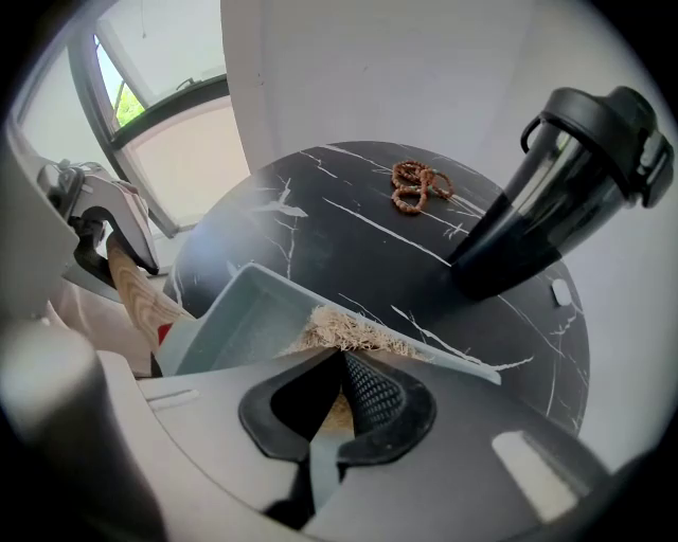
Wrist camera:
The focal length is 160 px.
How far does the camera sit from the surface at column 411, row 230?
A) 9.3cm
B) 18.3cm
B
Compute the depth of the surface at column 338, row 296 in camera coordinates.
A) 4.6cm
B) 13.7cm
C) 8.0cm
B
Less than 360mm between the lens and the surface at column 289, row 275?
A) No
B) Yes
B
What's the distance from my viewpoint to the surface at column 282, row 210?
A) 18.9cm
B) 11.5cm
A
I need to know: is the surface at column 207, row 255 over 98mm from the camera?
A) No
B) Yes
B
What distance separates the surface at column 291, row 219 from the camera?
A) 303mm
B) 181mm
B
